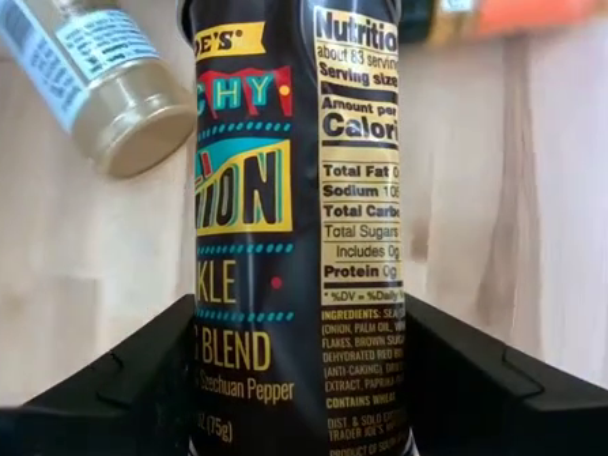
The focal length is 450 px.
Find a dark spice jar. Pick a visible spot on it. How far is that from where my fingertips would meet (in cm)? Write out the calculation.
Where the fingertips would meet: pixel (301, 320), depth: about 10.9 cm
Dark spice jar: pixel (297, 204), depth: about 7.7 cm
Ahead = object depth - fingertip depth = 7.7 - 10.9 = -3.2 cm
Right of the fingertips: about -0.4 cm
Down from the fingertips: about -2.5 cm
Total distance = sqrt(ahead^2 + right^2 + down^2) = sqrt((-3.2)^2 + (-0.4)^2 + (-2.5)^2) = 4.1 cm
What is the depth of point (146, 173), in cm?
24.8
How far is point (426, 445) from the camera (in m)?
0.083
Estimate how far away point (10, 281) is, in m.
0.257
